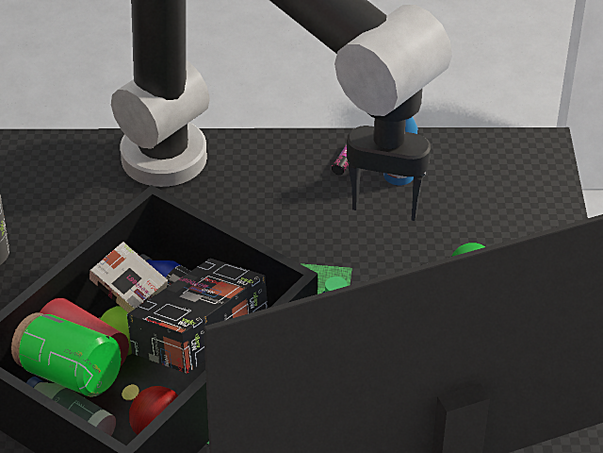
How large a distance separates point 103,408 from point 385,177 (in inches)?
24.35

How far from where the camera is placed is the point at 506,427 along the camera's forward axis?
199.2cm

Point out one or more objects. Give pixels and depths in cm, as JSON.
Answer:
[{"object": "box", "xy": [190, 309], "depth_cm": 215.0}]

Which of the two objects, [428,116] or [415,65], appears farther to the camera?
[428,116]

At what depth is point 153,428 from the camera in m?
2.058

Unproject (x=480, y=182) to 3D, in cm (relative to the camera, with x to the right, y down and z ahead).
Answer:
(28.0, -6.9, 257.4)

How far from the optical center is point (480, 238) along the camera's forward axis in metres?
2.483

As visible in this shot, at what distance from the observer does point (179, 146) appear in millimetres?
2550

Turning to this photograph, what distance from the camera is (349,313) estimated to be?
5.696 feet

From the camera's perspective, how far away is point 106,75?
3816 mm

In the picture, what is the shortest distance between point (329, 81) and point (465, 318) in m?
2.041

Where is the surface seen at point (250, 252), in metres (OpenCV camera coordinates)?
(-0.072, 0.036, 2.304)

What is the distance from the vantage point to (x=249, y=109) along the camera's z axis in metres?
3.734

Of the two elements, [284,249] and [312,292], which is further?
[284,249]

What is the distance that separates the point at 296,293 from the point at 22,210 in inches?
20.64

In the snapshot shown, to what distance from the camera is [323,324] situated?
1732 mm

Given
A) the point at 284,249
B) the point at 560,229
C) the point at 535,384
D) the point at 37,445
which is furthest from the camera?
the point at 284,249

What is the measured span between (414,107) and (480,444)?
45.2 centimetres
